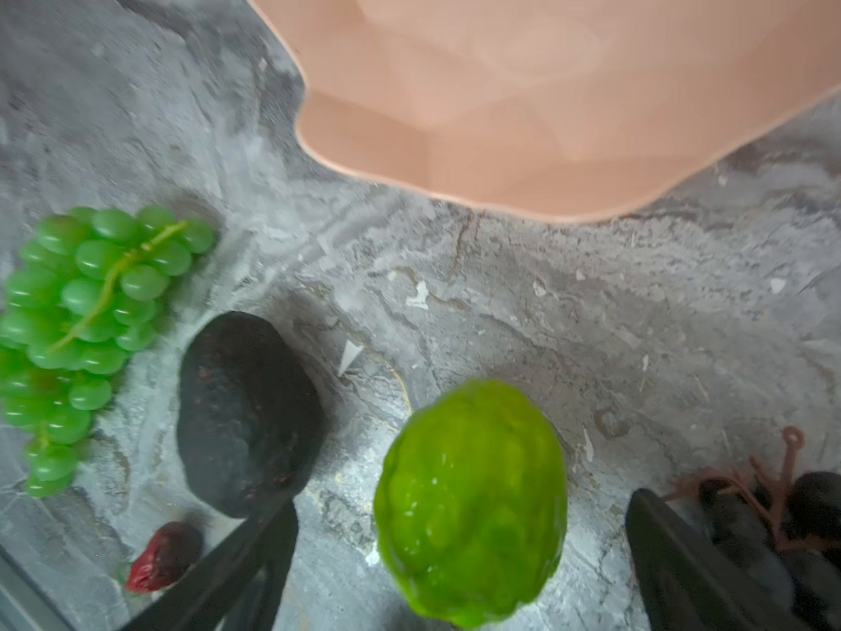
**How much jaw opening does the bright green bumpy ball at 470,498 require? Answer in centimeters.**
7 cm

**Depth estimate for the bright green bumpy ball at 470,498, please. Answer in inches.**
4 in

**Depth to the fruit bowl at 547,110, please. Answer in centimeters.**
16 cm

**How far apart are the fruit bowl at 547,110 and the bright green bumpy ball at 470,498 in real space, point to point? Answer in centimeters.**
15 cm

